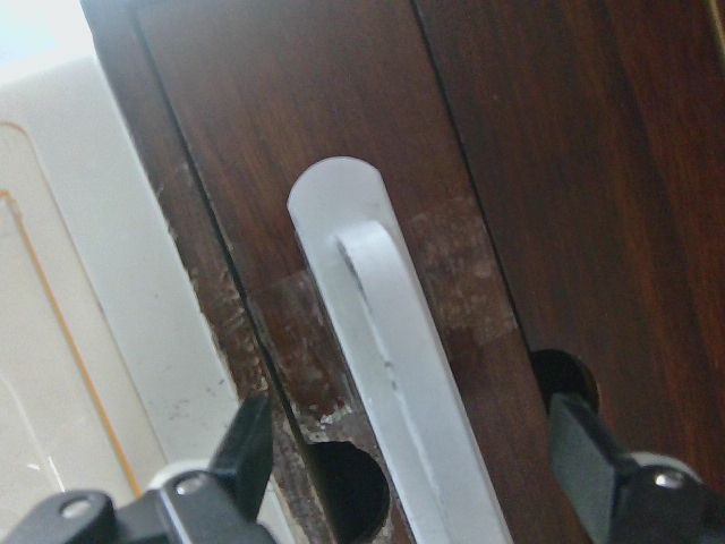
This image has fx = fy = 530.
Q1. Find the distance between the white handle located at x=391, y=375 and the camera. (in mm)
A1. About 137 millimetres.

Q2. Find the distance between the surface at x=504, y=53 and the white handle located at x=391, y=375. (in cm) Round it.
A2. About 11 centimetres.

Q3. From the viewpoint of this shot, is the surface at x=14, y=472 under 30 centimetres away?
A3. Yes.

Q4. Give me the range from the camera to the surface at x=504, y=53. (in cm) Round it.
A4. About 17 centimetres.

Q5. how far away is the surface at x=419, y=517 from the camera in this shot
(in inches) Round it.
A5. About 7 inches.

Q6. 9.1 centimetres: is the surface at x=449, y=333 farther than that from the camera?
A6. Yes.

